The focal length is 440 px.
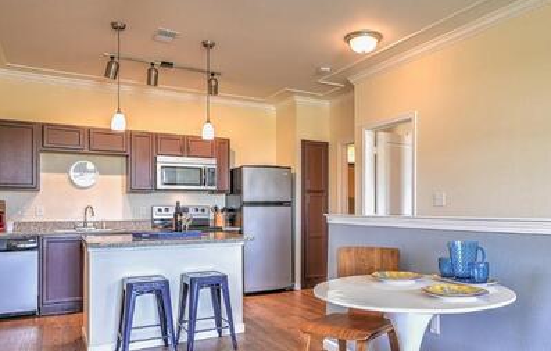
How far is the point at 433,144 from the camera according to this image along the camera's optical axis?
4.02m

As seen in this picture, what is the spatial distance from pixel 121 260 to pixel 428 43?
129 inches

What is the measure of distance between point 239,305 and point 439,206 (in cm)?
207

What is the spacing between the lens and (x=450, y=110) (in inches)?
152

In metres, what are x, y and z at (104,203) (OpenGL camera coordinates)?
(-2.10, -0.37, -5.66)

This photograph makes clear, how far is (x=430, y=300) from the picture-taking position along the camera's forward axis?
1.73 meters

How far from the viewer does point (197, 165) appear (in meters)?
5.88

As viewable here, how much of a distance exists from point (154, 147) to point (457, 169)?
3659mm

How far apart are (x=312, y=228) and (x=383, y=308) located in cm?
453

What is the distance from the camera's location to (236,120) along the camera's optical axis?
6542mm

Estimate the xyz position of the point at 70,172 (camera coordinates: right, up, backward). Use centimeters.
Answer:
(-243, 1, -553)

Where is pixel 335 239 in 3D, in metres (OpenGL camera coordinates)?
(0.49, -0.52, -3.47)

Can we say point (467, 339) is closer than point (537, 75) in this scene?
Yes

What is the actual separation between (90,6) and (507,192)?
138 inches

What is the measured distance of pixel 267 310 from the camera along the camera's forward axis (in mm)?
4846

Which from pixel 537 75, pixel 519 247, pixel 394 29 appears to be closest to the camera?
pixel 519 247

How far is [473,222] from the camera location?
2.31 meters

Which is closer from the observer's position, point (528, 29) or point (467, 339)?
point (467, 339)

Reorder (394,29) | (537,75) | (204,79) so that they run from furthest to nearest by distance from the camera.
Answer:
(204,79), (394,29), (537,75)

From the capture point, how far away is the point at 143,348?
3.56m

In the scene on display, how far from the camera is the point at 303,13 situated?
11.8 feet

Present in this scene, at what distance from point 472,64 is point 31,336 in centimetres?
452

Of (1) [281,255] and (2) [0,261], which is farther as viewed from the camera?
(1) [281,255]
